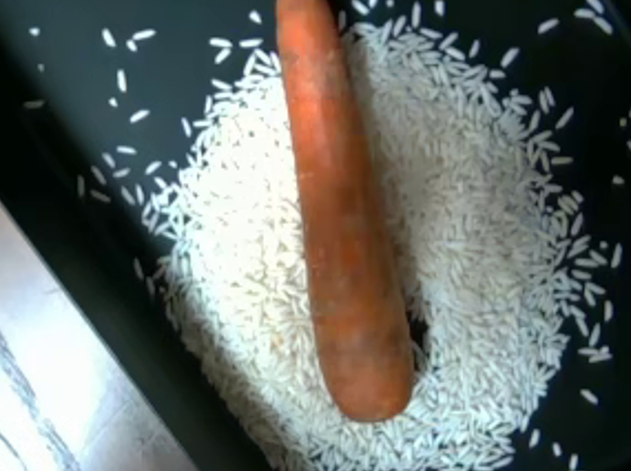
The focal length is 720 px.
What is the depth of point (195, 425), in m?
0.233
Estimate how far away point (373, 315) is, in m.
0.210
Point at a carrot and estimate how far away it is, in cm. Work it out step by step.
Pixel: (355, 297)
Edge pixels: (298, 199), (377, 188)
Span in the image = sqrt((377 - 298)**2 + (199 - 188)**2) = 80 px
Actual span ~ 2.3 cm
Distance from the camera = focal length * actual span / span in the image = 720 * 2.3 / 80 = 20.7 cm
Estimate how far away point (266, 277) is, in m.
0.234
